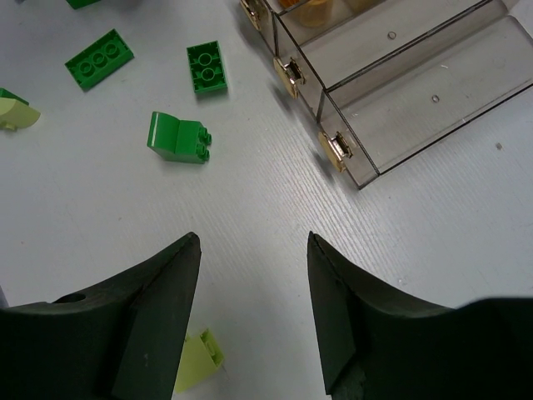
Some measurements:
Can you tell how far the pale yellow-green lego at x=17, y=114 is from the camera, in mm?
Its depth is about 320 mm.
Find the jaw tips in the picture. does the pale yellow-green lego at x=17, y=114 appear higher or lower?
The pale yellow-green lego at x=17, y=114 is higher in the picture.
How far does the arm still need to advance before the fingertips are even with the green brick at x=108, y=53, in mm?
247 mm ahead.
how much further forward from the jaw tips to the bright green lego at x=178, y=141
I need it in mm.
Approximately 146 mm.
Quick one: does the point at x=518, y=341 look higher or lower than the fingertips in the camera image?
In the camera image, the point at x=518, y=341 appears lower than the fingertips.
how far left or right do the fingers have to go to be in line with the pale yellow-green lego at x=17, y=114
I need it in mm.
Approximately 242 mm left.
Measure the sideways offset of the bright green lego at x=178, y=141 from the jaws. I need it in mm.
Best guess: 74 mm left.
